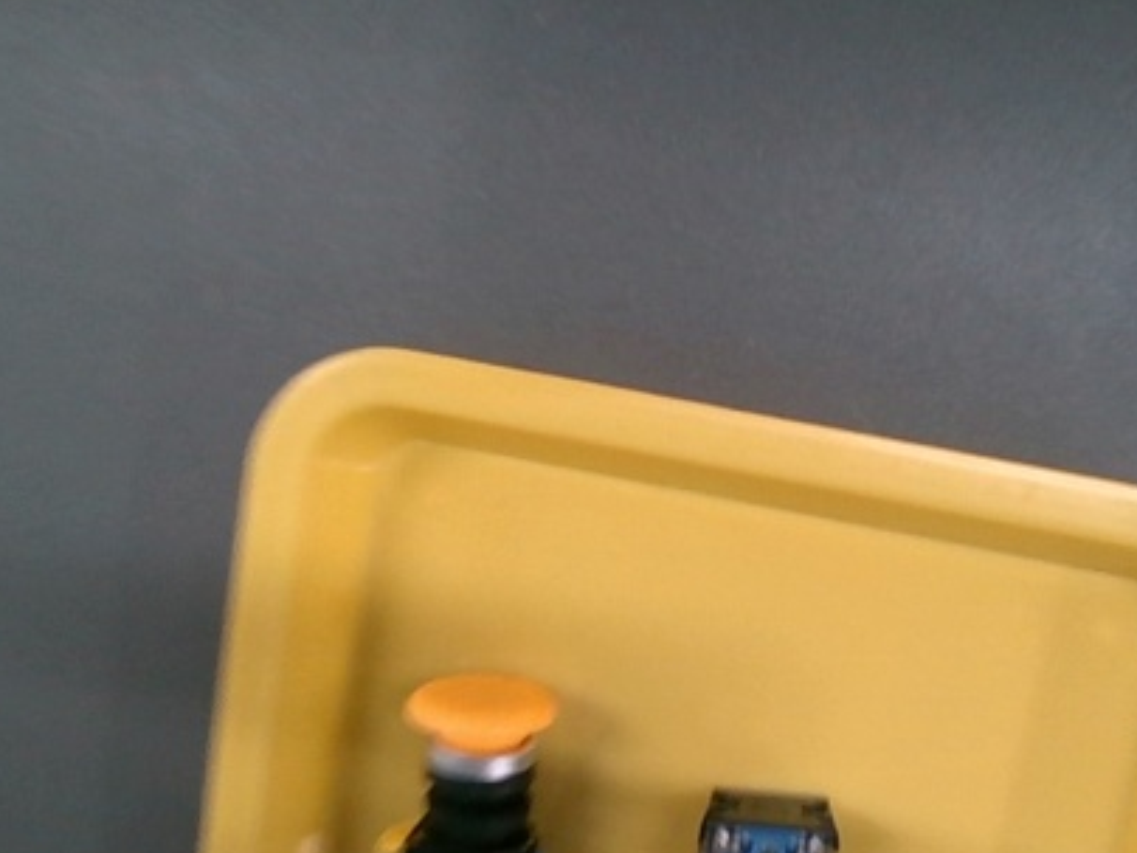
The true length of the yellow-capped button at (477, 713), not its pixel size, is 0.04 meters.
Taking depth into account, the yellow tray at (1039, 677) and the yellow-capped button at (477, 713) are 0.15 meters apart.
